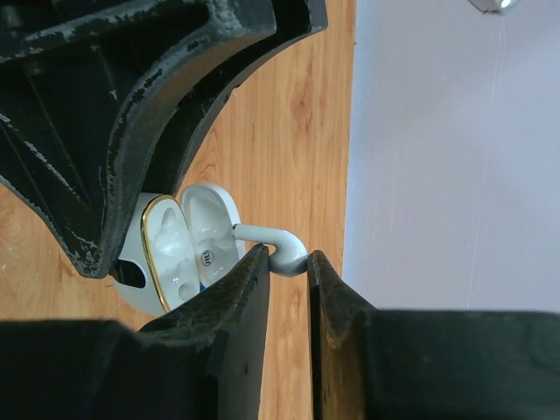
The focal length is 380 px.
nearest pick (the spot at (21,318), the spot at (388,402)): spot at (388,402)
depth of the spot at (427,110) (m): 0.63
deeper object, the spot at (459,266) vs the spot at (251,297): spot at (459,266)
